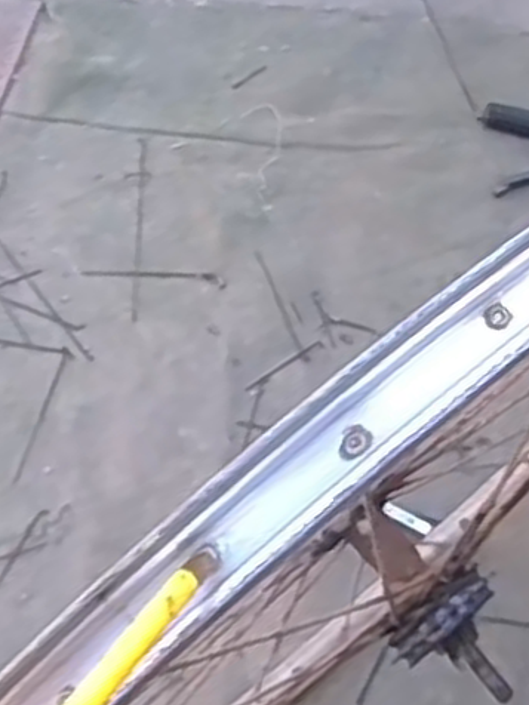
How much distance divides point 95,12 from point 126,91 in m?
0.130

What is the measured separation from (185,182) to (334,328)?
227 mm

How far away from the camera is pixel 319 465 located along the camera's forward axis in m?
0.245

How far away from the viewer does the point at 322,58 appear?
1.048 metres

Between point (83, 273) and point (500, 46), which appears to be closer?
point (83, 273)

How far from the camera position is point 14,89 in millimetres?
1028

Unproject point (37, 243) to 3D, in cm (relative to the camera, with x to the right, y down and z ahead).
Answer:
(-22.6, -10.9, 96.0)

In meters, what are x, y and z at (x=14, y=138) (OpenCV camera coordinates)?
(-0.265, -0.227, 1.008)

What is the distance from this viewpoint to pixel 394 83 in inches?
40.63

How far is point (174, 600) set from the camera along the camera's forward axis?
0.747ft

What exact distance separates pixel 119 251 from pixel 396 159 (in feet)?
0.979

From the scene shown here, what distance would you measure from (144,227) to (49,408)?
0.685 feet

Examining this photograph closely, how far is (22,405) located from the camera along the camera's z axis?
2.869 feet

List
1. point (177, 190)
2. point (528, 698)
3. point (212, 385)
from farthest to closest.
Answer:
1. point (177, 190)
2. point (212, 385)
3. point (528, 698)

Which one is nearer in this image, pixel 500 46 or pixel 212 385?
pixel 212 385

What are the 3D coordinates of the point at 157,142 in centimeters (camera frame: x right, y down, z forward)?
(-11.3, -22.2, 100.5)

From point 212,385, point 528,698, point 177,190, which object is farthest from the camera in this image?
point 177,190

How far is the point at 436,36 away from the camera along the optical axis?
3.432 ft

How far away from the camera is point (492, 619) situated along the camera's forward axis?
775 mm

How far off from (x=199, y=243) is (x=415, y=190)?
0.743 ft

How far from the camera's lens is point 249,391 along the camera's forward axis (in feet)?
2.862

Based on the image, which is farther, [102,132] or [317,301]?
[102,132]

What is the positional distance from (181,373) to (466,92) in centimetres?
44.8
